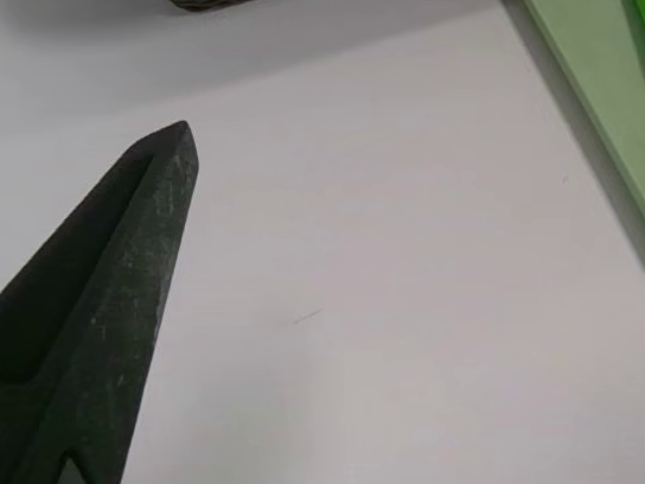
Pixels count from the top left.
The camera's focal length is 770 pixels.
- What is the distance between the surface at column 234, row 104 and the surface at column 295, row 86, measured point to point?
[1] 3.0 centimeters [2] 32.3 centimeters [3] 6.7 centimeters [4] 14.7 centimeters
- 1
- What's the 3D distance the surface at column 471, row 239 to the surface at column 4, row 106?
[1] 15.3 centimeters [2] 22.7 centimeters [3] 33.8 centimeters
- 2
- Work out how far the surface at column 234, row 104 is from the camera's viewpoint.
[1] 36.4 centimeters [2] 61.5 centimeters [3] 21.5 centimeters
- 1
